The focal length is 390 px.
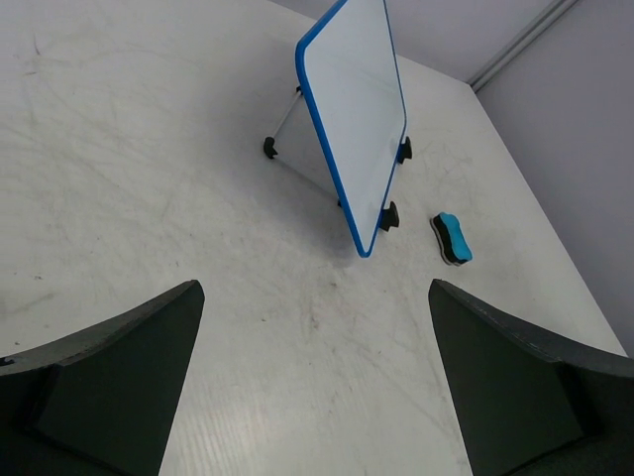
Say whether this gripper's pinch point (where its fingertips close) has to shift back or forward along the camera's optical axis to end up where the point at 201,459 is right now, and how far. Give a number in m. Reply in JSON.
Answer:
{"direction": "forward", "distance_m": 0.100}

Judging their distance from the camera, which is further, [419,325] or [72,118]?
[419,325]

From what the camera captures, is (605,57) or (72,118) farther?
(605,57)

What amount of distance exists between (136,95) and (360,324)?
0.995ft

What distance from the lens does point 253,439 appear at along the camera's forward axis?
0.272 meters

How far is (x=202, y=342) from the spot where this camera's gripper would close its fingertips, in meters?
0.170

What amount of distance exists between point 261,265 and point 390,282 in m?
0.157

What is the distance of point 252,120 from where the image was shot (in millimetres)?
433

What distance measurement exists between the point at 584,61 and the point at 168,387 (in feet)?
3.170

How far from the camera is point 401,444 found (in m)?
0.338

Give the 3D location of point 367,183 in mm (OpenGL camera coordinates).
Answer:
(47, 61, -394)

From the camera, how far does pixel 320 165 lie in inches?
18.16

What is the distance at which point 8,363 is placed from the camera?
7.3cm

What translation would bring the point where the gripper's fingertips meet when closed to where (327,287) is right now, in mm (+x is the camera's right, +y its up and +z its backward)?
(8, -24, -228)

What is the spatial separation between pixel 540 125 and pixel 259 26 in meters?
0.642

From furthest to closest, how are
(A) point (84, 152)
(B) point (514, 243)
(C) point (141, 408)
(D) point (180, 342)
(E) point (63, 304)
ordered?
(B) point (514, 243) > (A) point (84, 152) > (E) point (63, 304) > (D) point (180, 342) > (C) point (141, 408)

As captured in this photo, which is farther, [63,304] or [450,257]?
[450,257]

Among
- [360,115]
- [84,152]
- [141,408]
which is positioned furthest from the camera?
[360,115]

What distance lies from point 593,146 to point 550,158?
3.18 inches

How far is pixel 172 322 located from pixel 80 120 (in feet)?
0.920

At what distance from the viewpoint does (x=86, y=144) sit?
12.25 inches

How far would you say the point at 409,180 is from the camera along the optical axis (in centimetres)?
55.5

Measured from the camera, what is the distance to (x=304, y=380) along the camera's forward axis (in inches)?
12.46

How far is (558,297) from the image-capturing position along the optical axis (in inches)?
25.19

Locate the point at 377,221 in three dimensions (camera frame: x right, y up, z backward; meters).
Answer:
(0.062, 0.025, -0.427)

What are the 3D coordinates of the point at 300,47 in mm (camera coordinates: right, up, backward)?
(-14, 137, -270)

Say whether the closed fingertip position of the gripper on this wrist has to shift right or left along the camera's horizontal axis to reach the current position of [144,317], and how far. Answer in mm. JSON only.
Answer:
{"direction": "left", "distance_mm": 45}
